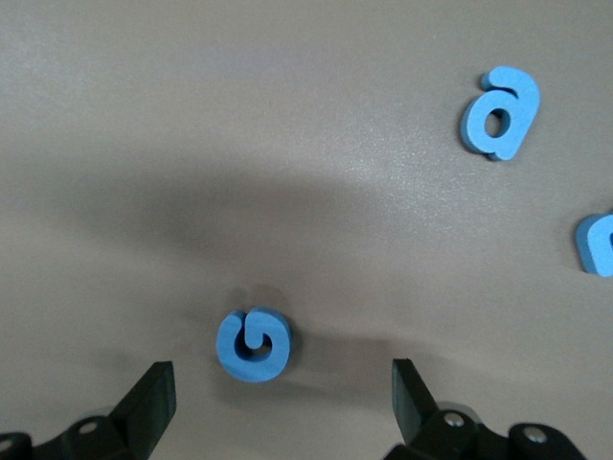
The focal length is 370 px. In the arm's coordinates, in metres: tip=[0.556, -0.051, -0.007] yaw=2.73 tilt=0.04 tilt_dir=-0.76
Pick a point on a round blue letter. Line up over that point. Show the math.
Round blue letter: at (253, 343)
Where the gripper would land: (284, 366)
Gap right in the image ≈ -0.011 m
Gap up in the image ≈ 0.014 m
Image right, in the arm's axes = (cos(yaw), sin(yaw)) = (cos(2.73), sin(2.73)) = (-0.916, 0.400)
Image up, in the arm's axes = (-sin(yaw), cos(yaw)) = (-0.400, -0.916)
Move = gap right × image right + gap up × image up = -0.011 × (-0.916, 0.400) + 0.014 × (-0.400, -0.916) = (0.004, -0.017) m
Target = tip + move = (0.556, -0.051) + (0.004, -0.017) = (0.560, -0.068) m
Distance to move = √(0.004² + (-0.017)²) = 0.017 m
Lined up before the move (within 0.02 m)? 0.017 < 0.02, so yes
